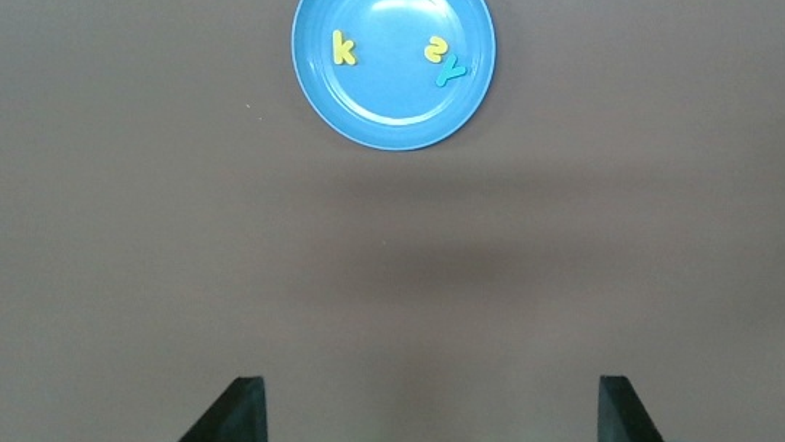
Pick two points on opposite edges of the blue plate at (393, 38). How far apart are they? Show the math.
Physical size ≈ 19.7 cm
Edge pixels: (292, 45), (494, 45)
Apparent size = 494 − 292 = 202 px
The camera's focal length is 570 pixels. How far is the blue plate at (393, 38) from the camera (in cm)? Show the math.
Distance from the camera = focal length × physical size / apparent size = 570 × 19.7 / 202 = 55.6 cm
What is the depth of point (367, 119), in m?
0.576
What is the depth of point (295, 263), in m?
0.624
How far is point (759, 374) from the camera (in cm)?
64.2
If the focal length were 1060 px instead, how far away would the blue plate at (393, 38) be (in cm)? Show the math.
Distance from the camera = focal length × physical size / apparent size = 1060 × 19.7 / 202 = 103.4 cm
